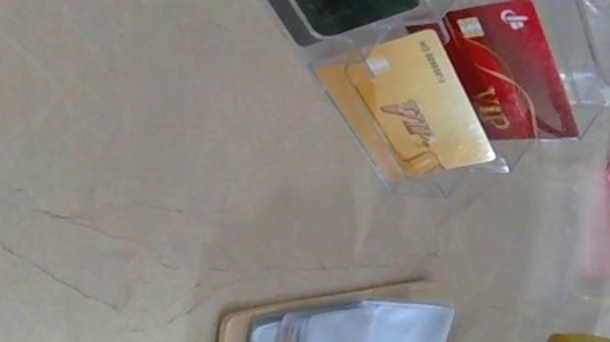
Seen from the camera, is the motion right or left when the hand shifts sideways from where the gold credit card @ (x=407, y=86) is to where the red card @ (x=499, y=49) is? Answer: right
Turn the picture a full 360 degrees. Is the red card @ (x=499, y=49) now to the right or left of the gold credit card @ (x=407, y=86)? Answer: right
